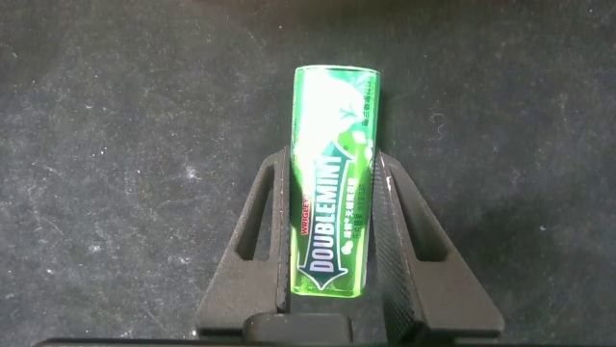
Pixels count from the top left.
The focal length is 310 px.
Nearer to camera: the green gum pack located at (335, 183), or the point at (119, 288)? the green gum pack located at (335, 183)
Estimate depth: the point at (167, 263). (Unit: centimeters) approximately 12.8 cm
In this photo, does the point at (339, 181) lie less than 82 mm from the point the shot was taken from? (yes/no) no
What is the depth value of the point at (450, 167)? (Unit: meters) approximately 0.121 m
